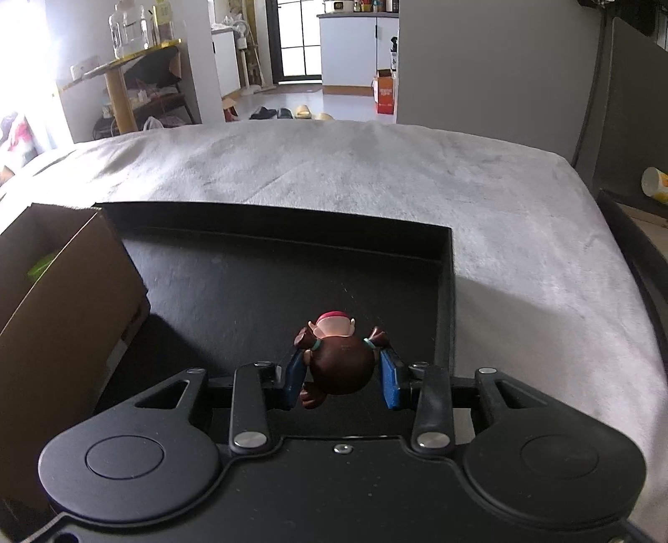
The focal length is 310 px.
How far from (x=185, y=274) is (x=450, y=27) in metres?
1.443

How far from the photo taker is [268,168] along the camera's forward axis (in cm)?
41.8

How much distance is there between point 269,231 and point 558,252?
11.22 inches

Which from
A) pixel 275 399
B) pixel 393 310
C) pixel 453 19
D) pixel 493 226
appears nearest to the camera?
pixel 275 399

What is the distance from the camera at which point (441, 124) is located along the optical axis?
4.430 feet

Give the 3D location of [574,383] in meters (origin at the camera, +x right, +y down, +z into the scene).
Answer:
(0.161, 0.076, 0.162)

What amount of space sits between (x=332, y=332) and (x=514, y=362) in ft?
0.446

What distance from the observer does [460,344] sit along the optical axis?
202mm

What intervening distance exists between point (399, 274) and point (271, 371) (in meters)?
0.164

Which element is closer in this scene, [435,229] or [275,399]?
[275,399]

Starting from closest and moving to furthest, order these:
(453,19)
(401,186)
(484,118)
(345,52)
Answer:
(401,186) → (453,19) → (484,118) → (345,52)

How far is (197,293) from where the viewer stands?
0.238 meters

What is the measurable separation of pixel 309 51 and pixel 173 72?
2002 mm

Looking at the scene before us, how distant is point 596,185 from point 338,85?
2.603 metres

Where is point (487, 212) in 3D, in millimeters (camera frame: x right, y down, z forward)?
(159, -68, 312)

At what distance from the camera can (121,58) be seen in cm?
57.8

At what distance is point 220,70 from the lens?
7.674 feet

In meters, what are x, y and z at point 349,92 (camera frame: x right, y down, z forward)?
(0.061, -1.655, 2.474)

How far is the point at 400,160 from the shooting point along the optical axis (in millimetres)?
407

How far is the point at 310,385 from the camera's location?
12.7 cm

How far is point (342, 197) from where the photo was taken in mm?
348

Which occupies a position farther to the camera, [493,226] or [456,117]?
[456,117]

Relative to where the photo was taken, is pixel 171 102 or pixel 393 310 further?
pixel 171 102
